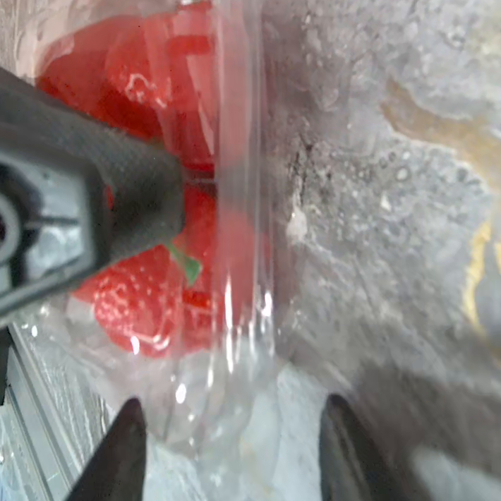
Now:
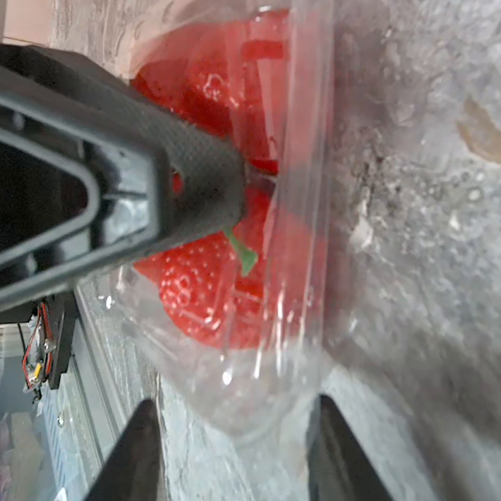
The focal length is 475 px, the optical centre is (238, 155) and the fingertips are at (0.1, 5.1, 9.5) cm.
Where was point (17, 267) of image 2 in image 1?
out of view
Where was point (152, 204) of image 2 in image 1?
[85, 229]
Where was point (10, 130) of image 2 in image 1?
out of view
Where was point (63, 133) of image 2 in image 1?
out of view
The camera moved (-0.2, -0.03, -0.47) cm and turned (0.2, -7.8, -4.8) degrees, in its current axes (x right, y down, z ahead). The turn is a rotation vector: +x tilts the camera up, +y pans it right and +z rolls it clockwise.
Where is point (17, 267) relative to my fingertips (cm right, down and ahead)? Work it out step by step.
In image 1: out of view, so can't triangulate
Depth by eye ~ 9.4 cm
Right of the camera = (x - centre x) * depth / focal length = (17 - 238) * 9.4 / 475 = -4.4 cm
Down from the camera = (y - centre y) * depth / focal length = (267 - 155) * 9.4 / 475 = 2.2 cm
From the fingertips = (right, down, depth) - fingertips = (-4.4, 2.2, 9.4) - (0.1, 5.1, 9.5) = (-4.5, -2.9, -0.1) cm
Between the fingers? no
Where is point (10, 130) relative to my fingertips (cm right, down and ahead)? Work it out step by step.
In image 1: out of view, so can't triangulate
Depth by eye ~ 9.0 cm
Right of the camera = (x - centre x) * depth / focal length = (10 - 238) * 9.0 / 475 = -4.3 cm
Down from the camera = (y - centre y) * depth / focal length = (130 - 155) * 9.0 / 475 = -0.5 cm
From the fingertips = (right, down, depth) - fingertips = (-4.3, -0.5, 9.0) - (0.1, 5.1, 9.5) = (-4.4, -5.6, -0.5) cm
Between the fingers? no
